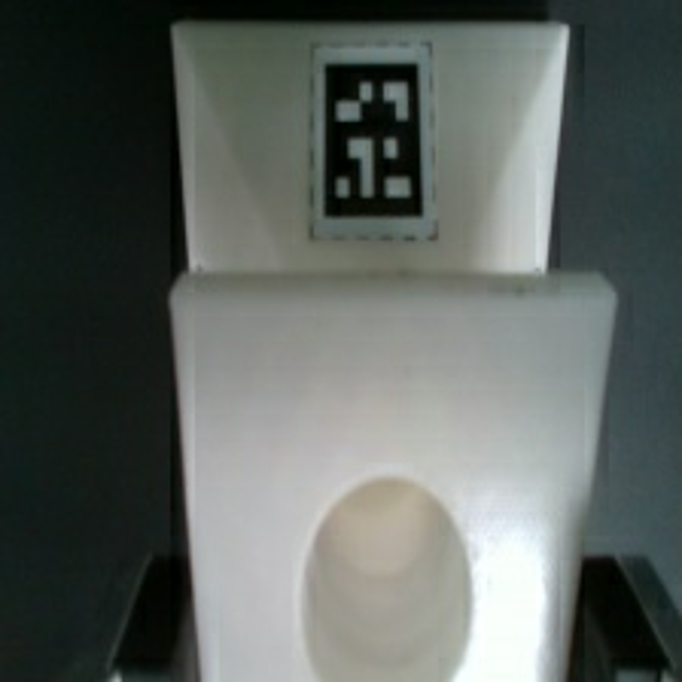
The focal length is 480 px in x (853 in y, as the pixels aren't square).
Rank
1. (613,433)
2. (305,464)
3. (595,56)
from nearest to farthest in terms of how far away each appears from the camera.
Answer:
(305,464) → (595,56) → (613,433)

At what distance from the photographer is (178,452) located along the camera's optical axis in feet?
0.453

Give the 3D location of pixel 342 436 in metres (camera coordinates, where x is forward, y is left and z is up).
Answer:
(0.066, 0.000, -0.008)

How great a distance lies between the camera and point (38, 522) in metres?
0.143

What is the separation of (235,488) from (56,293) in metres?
0.088

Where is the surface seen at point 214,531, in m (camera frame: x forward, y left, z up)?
(0.069, 0.019, -0.016)

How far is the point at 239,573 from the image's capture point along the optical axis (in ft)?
0.229

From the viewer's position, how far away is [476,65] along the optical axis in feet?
0.291

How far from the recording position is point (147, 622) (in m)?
0.076

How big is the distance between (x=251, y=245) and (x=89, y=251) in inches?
2.50

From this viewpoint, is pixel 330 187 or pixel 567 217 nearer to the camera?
pixel 330 187

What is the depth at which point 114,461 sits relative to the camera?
139 mm

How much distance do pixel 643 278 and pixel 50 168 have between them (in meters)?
0.155

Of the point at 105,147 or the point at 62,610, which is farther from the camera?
the point at 62,610

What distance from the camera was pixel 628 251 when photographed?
127 mm

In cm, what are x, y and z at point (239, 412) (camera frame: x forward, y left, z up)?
(6.6, 1.5, -0.6)

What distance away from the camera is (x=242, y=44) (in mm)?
86

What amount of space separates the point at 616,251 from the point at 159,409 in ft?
0.414

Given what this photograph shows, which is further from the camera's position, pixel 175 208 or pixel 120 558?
pixel 120 558

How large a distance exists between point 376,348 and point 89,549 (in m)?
0.120

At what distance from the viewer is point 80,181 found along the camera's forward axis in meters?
0.122

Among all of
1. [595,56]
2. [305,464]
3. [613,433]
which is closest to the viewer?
[305,464]
